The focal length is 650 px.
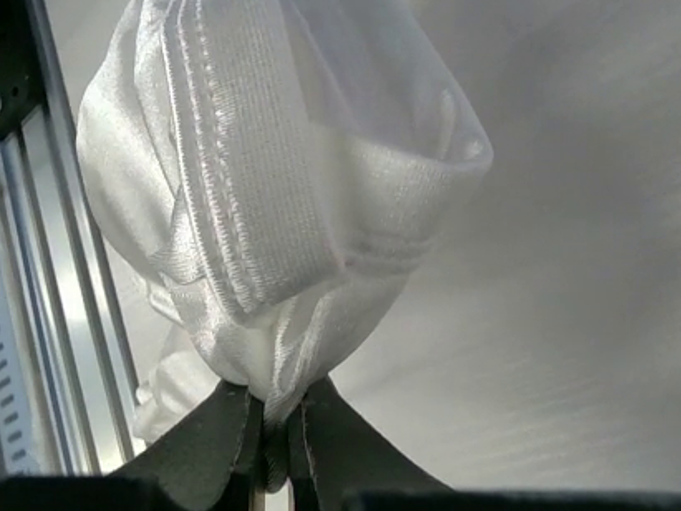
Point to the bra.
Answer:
[279, 183]

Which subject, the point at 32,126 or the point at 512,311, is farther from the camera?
the point at 32,126

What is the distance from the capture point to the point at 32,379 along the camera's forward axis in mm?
359

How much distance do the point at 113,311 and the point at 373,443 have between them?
267 mm

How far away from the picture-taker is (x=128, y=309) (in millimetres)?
321

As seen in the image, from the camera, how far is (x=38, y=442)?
351 mm

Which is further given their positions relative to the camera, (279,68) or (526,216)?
(526,216)

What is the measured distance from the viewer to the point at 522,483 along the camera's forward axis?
20.9 centimetres

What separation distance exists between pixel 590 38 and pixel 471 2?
0.143 ft

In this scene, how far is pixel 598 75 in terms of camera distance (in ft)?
0.664

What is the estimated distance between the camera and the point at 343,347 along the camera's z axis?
3.93 inches

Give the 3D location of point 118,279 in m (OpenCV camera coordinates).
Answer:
(-0.115, 0.012, 0.327)

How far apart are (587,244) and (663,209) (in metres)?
0.023

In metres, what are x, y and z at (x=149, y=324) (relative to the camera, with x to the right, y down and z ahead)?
(-0.093, 0.034, 0.312)

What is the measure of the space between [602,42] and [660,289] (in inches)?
2.99

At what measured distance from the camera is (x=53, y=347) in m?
0.352

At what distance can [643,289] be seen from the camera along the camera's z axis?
0.632 feet
